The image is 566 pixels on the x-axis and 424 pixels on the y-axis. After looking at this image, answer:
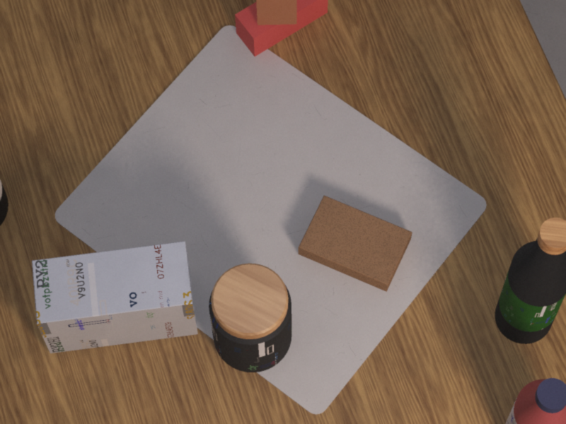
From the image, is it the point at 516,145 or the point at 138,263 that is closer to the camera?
the point at 138,263

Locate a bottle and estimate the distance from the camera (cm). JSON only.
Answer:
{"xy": [534, 285], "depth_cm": 152.9}

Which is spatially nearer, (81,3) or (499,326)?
(499,326)

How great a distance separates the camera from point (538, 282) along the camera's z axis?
59.97 inches

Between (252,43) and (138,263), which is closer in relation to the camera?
(138,263)

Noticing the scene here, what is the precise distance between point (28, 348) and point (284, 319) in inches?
11.25

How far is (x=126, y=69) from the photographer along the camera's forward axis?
1.795 m

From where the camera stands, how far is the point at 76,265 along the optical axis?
1.601m

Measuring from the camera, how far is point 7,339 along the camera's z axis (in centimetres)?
167.3

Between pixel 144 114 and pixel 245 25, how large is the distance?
0.147 metres

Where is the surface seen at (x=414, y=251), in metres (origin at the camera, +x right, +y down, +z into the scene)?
(0.140, 0.042, 1.706)

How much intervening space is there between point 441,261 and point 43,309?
0.421m

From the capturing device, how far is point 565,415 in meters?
1.506

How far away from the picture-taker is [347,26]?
5.953 feet

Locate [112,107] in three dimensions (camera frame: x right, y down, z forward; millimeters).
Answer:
(-188, -116, 1777)

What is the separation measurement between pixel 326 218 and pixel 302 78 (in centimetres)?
18.1

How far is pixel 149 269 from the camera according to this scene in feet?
5.244

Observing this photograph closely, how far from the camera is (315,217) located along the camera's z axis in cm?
169.8
